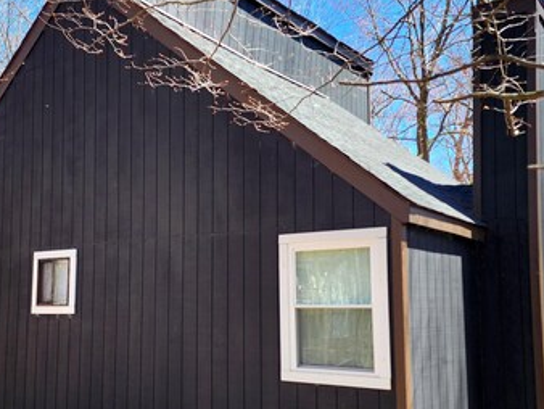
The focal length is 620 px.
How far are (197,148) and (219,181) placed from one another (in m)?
0.47

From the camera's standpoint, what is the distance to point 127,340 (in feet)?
20.9

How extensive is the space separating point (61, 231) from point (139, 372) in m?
2.04

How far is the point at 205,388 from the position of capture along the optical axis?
19.0 ft

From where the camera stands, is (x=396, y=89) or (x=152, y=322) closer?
(x=152, y=322)

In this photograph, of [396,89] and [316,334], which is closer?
[316,334]

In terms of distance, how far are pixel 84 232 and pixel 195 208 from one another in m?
1.62

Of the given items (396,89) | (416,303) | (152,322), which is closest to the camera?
(416,303)

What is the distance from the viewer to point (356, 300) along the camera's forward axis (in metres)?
5.25

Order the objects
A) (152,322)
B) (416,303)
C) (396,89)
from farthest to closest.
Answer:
1. (396,89)
2. (152,322)
3. (416,303)

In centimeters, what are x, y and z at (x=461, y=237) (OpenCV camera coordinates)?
(180, 33, 613)

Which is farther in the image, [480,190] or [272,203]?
[480,190]

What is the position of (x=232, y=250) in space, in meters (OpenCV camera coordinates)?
(-0.38, 0.44, 5.87)

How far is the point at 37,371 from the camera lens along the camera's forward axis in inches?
274

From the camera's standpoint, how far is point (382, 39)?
4.27 metres

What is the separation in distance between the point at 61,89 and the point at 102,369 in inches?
136

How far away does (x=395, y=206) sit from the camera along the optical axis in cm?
502

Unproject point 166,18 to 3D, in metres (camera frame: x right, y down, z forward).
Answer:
(-1.24, -2.15, 7.22)

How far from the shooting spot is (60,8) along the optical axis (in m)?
7.75

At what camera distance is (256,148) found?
589 cm

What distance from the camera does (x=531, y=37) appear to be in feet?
22.0

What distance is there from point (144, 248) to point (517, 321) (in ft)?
12.5

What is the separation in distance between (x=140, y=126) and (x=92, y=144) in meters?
0.74
